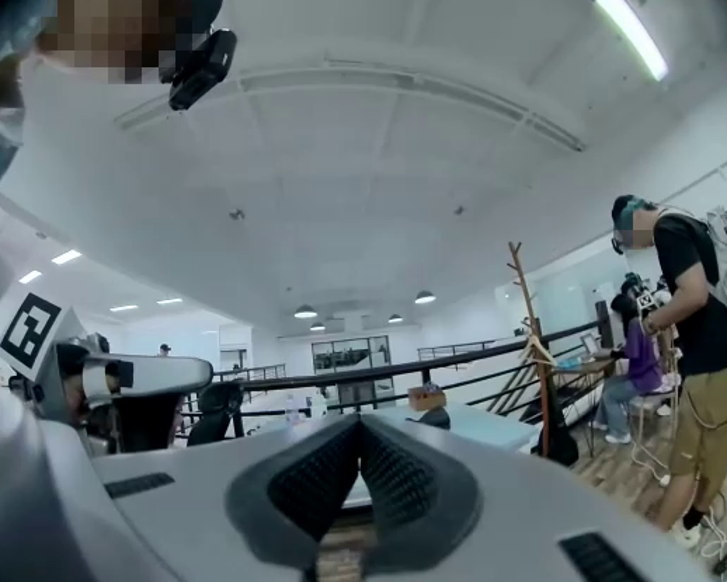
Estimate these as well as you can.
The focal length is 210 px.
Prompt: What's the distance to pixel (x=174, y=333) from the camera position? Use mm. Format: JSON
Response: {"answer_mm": 4482}

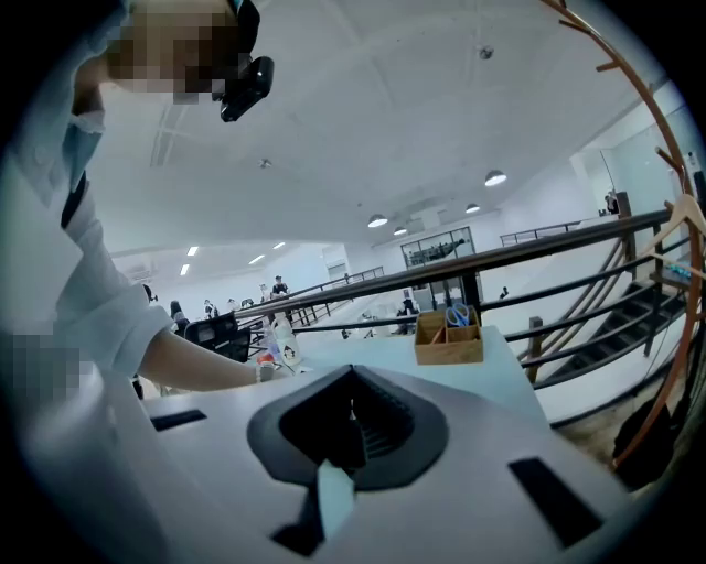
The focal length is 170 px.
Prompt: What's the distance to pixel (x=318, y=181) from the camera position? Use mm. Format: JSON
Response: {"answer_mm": 3490}

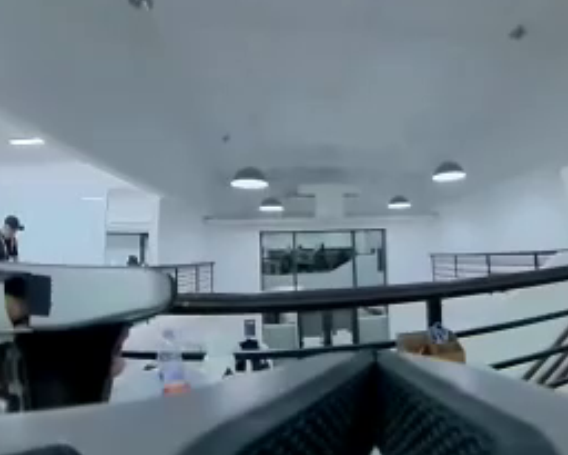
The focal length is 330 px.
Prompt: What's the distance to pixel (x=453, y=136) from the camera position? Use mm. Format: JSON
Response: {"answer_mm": 5512}

